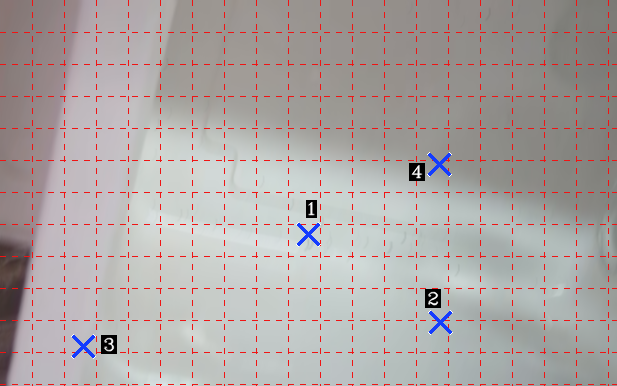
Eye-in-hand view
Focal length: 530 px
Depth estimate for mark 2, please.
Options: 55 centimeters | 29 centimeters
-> 29 centimeters
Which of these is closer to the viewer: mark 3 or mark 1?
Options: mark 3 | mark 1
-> mark 3
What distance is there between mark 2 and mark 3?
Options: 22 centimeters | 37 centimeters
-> 22 centimeters
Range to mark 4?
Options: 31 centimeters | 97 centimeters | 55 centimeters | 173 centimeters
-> 31 centimeters
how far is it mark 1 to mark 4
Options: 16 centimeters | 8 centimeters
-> 8 centimeters
